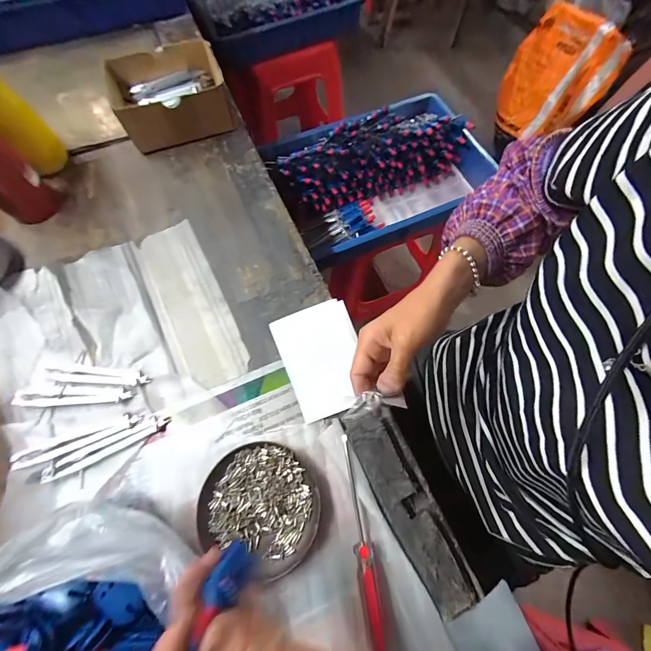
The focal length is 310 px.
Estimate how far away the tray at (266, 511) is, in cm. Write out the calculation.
Endpoints: (260, 440), (260, 581)
Real span ≈ 14.1 cm
Span in pixels = 581 − 440 = 141 px
Distance from the camera = focal length × real span ÷ span in pixels = 310 × 14.1 ÷ 141 = 31.0 cm
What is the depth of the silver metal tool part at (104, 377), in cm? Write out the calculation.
Endpoints: (45, 374), (151, 379)
Real span ≈ 12.4 cm
Span in pixels = √((151 − 45)² + (379 − 374)²) = 106 px
Distance from the camera = focal length × real span ÷ span in pixels = 310 × 12.4 ÷ 106 = 36.3 cm
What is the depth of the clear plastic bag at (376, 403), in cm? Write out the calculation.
Endpoints: (341, 418), (406, 405)
Real span ≈ 5.6 cm
Span in pixels = √((406 − 341)² + (418 − 405)²) = 66 px
Distance from the camera = focal length × real span ÷ span in pixels = 310 × 5.6 ÷ 66 = 26.3 cm
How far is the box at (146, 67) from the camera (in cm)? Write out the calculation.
Endpoints: (113, 111), (224, 81)
Real span ≈ 17.6 cm
Span in pixels = √((224 − 113)² + (111 − 81)²) = 115 px
Distance from the camera = focal length × real span ÷ span in pixels = 310 × 17.6 ÷ 115 = 47.4 cm
